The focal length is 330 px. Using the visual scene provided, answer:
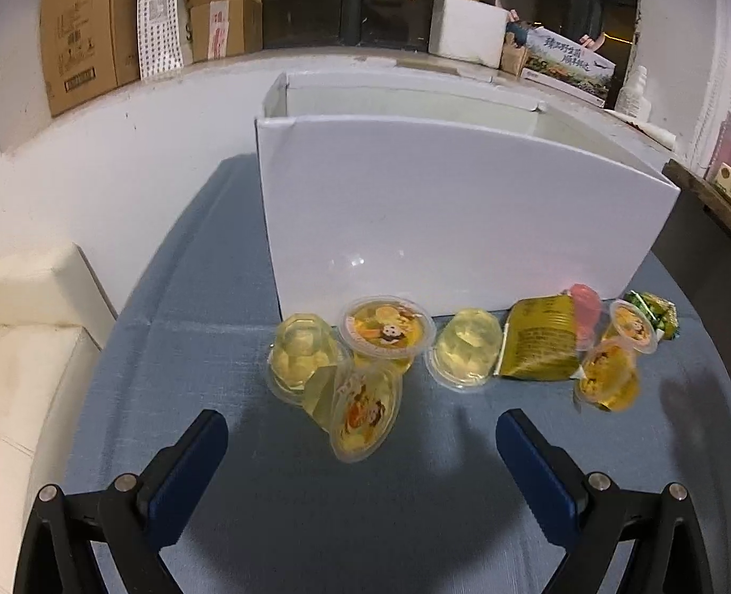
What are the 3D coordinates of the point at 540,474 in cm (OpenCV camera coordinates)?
(4.8, 4.7, 7.0)

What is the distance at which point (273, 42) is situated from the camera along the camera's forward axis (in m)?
0.690

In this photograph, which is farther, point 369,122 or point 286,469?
point 286,469

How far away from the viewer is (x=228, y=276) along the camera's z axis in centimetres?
21.8

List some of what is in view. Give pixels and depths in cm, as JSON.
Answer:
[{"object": "white box", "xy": [455, 215], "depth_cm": 14.6}, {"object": "printed lid", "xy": [386, 329], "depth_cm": 15.5}, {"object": "tipped yellow jelly cup", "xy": [364, 412], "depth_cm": 12.6}, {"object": "olive packet", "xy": [537, 345], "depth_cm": 15.9}]

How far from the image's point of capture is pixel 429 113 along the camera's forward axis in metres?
0.290

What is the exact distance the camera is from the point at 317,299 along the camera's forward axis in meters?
0.174

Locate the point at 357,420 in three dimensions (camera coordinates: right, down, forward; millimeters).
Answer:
(-3, 49, 124)

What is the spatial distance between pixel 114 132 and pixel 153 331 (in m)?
0.413

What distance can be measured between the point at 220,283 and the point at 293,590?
0.192 meters

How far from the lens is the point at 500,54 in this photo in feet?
1.974

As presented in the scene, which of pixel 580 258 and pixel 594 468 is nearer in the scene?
pixel 594 468

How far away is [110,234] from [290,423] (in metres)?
0.580

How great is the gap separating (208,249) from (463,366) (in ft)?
0.679

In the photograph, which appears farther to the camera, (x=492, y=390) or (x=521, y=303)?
(x=521, y=303)

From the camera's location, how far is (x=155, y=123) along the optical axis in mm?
357

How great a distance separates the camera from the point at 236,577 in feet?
0.298

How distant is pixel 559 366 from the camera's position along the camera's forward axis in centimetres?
15.5
